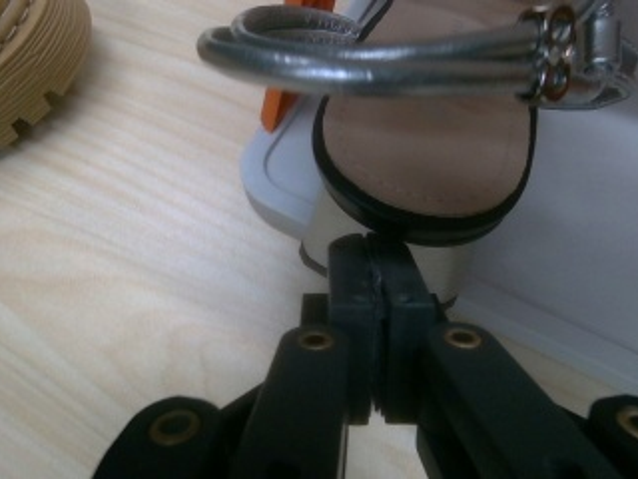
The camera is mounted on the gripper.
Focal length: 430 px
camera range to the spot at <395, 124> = 3.5 in
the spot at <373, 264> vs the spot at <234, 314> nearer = The spot at <373, 264>
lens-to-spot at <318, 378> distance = 2.5 in
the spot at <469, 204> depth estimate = 3.9 in
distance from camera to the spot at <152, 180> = 7.0 in
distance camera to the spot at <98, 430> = 5.6 in
